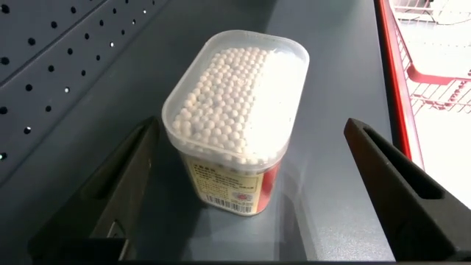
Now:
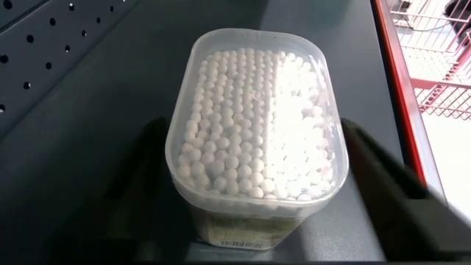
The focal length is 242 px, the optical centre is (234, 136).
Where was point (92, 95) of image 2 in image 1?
[118, 97]
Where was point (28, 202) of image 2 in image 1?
[69, 185]
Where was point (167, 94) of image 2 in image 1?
hidden
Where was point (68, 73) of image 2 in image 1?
[99, 79]
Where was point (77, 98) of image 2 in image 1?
[106, 100]
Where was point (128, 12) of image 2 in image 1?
[148, 23]
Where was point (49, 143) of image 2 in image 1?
[84, 137]
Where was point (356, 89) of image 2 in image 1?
[353, 89]
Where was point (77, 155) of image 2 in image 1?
[106, 148]
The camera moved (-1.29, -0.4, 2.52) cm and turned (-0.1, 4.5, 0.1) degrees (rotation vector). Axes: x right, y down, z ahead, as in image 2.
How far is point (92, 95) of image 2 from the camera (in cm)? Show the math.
In image 1: (118, 97)
Lens distortion: small
Without the rotation = (118, 97) rotated by (0.1, -4.5, -0.1) degrees = (94, 95)
Shift in x = 94 - 92 = 2 px, too small to triangulate
Estimated depth ≈ 20.2 cm
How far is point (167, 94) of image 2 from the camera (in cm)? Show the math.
In image 1: hidden, so can't triangulate
Estimated depth ≈ 20.6 cm
